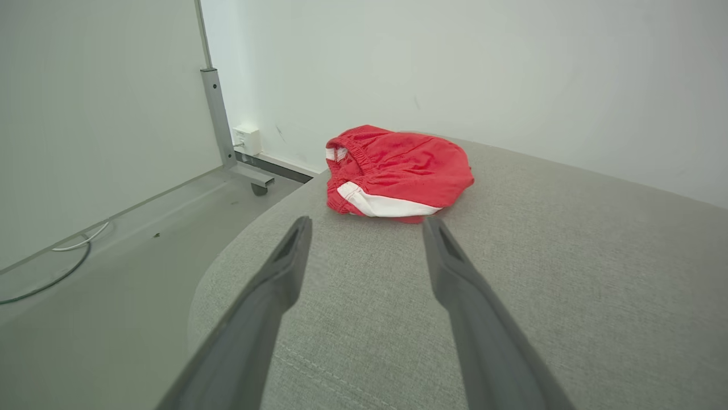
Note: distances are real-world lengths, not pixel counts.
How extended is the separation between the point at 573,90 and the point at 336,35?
0.555 metres

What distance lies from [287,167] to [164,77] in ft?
1.378

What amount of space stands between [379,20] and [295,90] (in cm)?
31.6

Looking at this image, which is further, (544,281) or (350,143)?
(350,143)

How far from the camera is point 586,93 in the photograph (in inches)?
20.64

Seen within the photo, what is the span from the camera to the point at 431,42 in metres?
0.605

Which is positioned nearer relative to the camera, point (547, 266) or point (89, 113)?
point (547, 266)

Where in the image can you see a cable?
[70,273]

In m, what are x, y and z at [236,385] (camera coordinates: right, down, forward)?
(-0.027, 0.035, 0.057)

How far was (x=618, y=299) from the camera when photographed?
0.218 meters

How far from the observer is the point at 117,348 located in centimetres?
49.3

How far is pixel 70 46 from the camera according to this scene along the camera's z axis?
1.692ft

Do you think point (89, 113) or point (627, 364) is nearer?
point (627, 364)

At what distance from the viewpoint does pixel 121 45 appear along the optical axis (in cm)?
59.0

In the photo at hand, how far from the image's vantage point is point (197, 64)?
0.750 meters

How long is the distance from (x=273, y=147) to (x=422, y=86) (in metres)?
0.558

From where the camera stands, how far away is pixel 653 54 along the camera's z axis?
0.453 m

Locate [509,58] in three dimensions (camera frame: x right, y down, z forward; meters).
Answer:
(0.301, -0.333, 0.555)

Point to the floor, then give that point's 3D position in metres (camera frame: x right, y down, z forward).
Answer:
(114, 274), at (-0.607, 0.136, 0.640)
